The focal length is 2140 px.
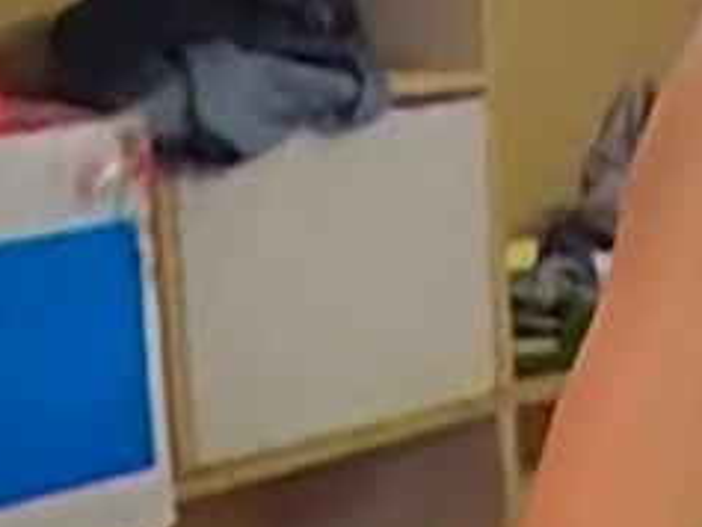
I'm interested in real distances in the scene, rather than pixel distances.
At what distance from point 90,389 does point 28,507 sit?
0.080m

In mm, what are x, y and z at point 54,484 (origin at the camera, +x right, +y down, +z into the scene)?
(-181, 135, 1303)

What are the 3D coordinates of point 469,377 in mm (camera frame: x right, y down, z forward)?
(92, 88, 1652)

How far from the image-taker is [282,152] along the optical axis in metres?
1.504

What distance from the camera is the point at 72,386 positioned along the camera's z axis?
1.299m

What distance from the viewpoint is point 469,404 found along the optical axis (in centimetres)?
166.6

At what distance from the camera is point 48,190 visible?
1270mm

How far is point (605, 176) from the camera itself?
2.084m

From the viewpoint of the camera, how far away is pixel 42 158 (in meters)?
1.271

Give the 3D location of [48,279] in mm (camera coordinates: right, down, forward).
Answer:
(-181, 10, 1280)

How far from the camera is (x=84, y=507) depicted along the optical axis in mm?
1307

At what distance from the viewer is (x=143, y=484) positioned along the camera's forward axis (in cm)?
131.6

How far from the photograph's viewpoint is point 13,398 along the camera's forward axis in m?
1.299
